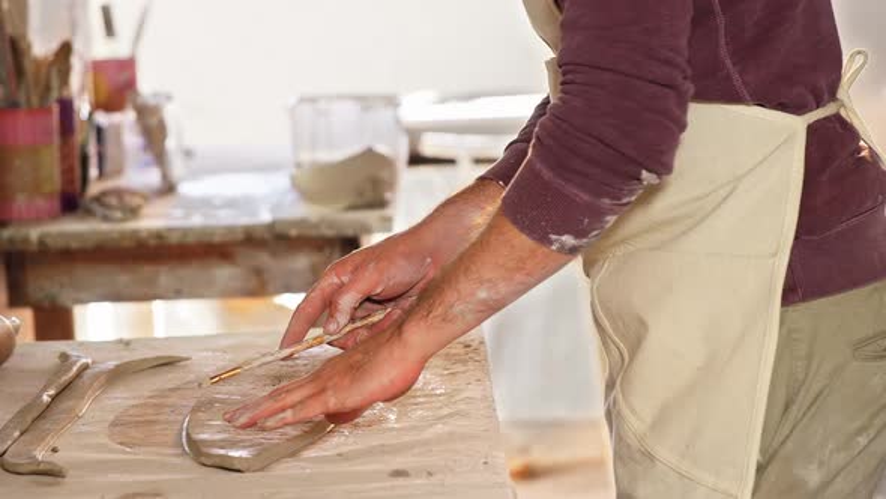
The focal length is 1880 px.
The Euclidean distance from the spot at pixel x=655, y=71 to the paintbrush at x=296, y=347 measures 0.41 m.
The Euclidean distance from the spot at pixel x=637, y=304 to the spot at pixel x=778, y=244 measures 0.13 m.
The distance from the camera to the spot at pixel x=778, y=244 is 1.49 m.
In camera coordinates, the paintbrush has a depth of 1.58 m.
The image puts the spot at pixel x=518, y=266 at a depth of 1.43 m.
